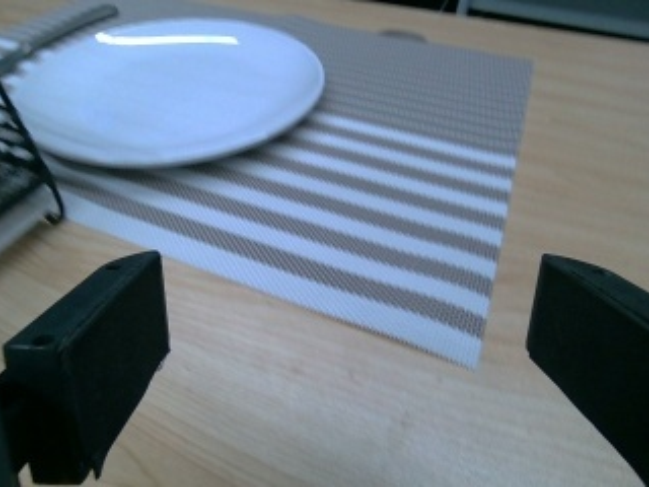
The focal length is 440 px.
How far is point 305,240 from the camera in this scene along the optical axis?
21.5cm

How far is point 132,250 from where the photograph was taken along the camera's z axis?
20.8 centimetres

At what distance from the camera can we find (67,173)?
24.6cm

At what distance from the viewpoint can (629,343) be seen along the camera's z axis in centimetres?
6.6

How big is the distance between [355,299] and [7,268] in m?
0.161

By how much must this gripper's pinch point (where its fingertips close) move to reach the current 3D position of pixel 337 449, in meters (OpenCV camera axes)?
(-0.001, 0.063, 0.036)

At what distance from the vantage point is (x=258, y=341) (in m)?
0.176

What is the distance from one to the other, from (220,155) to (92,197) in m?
0.073

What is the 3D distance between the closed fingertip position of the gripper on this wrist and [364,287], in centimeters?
8.6

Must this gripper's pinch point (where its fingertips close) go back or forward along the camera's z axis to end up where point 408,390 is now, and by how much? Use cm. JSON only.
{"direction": "forward", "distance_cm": 5.2}

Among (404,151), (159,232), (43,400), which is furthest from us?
(404,151)

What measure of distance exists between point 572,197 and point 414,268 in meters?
0.109

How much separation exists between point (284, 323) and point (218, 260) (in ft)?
0.155

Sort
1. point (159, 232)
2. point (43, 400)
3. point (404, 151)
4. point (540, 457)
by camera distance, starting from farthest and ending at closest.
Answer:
point (404, 151) > point (159, 232) > point (540, 457) > point (43, 400)

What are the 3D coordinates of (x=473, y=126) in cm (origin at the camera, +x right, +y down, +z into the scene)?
(9.7, -7.6, 29.2)

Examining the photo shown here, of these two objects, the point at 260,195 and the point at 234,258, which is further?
the point at 260,195

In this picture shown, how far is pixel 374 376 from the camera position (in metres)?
0.167

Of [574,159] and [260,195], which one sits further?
[574,159]

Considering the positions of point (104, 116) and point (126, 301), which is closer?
point (126, 301)

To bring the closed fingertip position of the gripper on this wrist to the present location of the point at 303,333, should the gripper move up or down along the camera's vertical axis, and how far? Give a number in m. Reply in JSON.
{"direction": "down", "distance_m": 0.030}

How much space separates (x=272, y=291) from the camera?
194 mm

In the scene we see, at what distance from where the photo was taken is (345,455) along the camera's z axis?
147 mm

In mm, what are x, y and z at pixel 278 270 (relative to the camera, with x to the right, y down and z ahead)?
(-21, 13, 202)

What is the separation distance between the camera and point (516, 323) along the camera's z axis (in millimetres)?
186

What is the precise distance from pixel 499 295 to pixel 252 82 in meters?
0.225

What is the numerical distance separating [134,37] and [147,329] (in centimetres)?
34.6

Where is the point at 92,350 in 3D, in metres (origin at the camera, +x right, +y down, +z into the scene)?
(-0.033, 0.015, 0.062)
